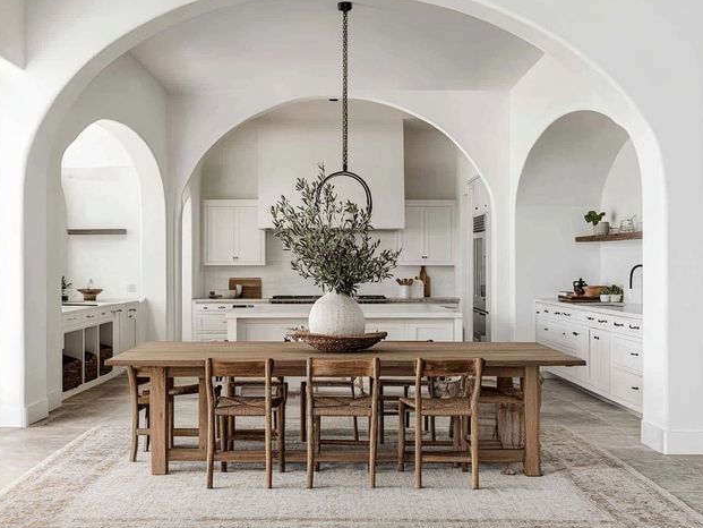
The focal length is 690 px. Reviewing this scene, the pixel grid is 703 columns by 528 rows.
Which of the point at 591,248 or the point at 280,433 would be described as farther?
the point at 591,248

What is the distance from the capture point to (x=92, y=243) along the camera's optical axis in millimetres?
9705

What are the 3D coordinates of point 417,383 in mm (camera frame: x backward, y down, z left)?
(-3904, 669, -367)

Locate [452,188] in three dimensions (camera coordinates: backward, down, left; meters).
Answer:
(-11.21, -1.21, -1.62)

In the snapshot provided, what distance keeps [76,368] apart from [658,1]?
233 inches

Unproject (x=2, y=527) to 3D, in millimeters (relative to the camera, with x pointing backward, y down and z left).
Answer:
(-3288, 1258, 1666)

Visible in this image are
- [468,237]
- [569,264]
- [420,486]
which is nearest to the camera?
[420,486]

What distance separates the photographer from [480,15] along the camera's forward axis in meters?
5.01

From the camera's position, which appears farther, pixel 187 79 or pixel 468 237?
pixel 468 237

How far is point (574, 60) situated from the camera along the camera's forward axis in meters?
4.99

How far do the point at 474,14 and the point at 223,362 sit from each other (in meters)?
3.07

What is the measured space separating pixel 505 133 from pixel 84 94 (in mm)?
4732

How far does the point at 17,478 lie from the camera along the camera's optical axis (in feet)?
13.3

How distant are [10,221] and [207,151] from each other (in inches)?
130

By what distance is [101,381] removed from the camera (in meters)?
7.50

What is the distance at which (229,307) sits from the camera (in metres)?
10.00

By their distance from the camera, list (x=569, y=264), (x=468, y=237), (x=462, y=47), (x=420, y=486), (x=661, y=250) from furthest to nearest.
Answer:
(x=468, y=237)
(x=569, y=264)
(x=462, y=47)
(x=661, y=250)
(x=420, y=486)

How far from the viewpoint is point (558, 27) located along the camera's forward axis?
4.86 meters

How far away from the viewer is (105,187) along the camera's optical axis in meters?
9.82

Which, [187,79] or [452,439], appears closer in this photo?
[452,439]

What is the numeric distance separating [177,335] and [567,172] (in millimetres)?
5017

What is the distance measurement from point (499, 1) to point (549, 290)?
13.3 ft

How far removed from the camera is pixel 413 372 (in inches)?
168
